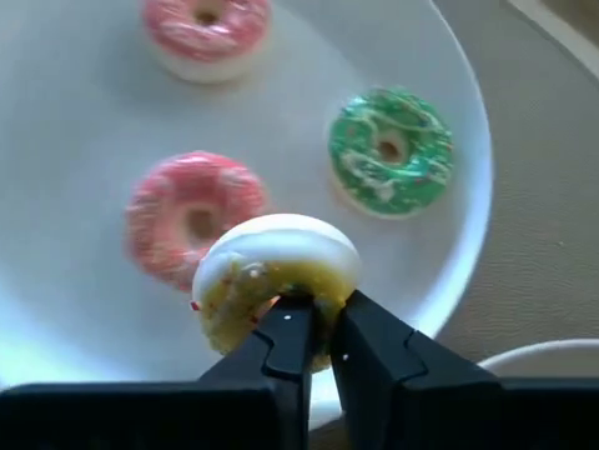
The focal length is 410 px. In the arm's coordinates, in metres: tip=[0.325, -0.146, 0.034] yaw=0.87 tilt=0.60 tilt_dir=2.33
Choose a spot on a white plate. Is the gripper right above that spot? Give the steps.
White plate: pixel (39, 110)
Where the gripper would land: (313, 299)
Offset right in the picture ≈ -0.093 m
Offset up in the picture ≈ 0.063 m
Picture right, in the arm's axes = (cos(yaw), sin(yaw)) = (cos(0.87), sin(0.87)) = (0.645, 0.764)
Picture up, in the arm's axes = (-sin(yaw), cos(yaw)) = (-0.764, 0.645)
Move = offset right * picture right + offset up * picture up = -0.093 * (0.645, 0.764) + 0.063 * (-0.764, 0.645) = (-0.108, -0.030) m
Goal = tip + move = (0.325, -0.146) + (-0.108, -0.030) = (0.217, -0.176) m
Length of the move = sqrt((-0.108)^2 + (-0.030)^2) = 0.112 m
Lined up (within 0.02 m)? 0.112 >= 0.02, so no
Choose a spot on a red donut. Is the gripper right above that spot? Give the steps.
Red donut: pixel (200, 194)
Where the gripper would land: (313, 299)
Offset right in the picture ≈ -0.035 m
Offset up in the picture ≈ 0.029 m
Picture right, in the arm's axes = (cos(yaw), sin(yaw)) = (cos(0.87), sin(0.87)) = (0.645, 0.764)
Picture up, in the arm's axes = (-sin(yaw), cos(yaw)) = (-0.764, 0.645)
Move = offset right * picture right + offset up * picture up = -0.035 * (0.645, 0.764) + 0.029 * (-0.764, 0.645) = (-0.045, -0.008) m
Goal = tip + move = (0.325, -0.146) + (-0.045, -0.008) = (0.280, -0.154) m
Length of the move = sqrt((-0.045)^2 + (-0.008)^2) = 0.046 m
Lined up (within 0.02 m)? 0.046 >= 0.02, so no
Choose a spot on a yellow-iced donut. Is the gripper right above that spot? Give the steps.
Yellow-iced donut: pixel (283, 251)
Where the gripper would land: (313, 299)
Offset right in the picture ≈ -0.013 m
Offset up in the picture ≈ 0.007 m
Picture right, in the arm's axes = (cos(yaw), sin(yaw)) = (cos(0.87), sin(0.87)) = (0.645, 0.764)
Picture up, in the arm's axes = (-sin(yaw), cos(yaw)) = (-0.764, 0.645)
Move = offset right * picture right + offset up * picture up = -0.013 * (0.645, 0.764) + 0.007 * (-0.764, 0.645) = (-0.014, -0.005) m
Goal = tip + move = (0.325, -0.146) + (-0.014, -0.005) = (0.311, -0.151) m
Length of the move = sqrt((-0.014)^2 + (-0.005)^2) = 0.015 m
Lined up (within 0.02 m)? 0.015 < 0.02, so yes
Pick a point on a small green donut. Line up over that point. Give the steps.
Small green donut: pixel (388, 131)
Where the gripper would land: (313, 299)
Offset right in the picture ≈ 0.023 m
Offset up in the picture ≈ 0.053 m
Picture right, in the arm's axes = (cos(yaw), sin(yaw)) = (cos(0.87), sin(0.87)) = (0.645, 0.764)
Picture up, in the arm's axes = (-sin(yaw), cos(yaw)) = (-0.764, 0.645)
Move = offset right * picture right + offset up * picture up = 0.023 * (0.645, 0.764) + 0.053 * (-0.764, 0.645) = (-0.026, 0.052) m
Goal = tip + move = (0.325, -0.146) + (-0.026, 0.052) = (0.299, -0.094) m
Length of the move = sqrt((-0.026)^2 + 0.052^2) = 0.058 m
Lined up already (within 0.02 m)? 0.058 >= 0.02, so no
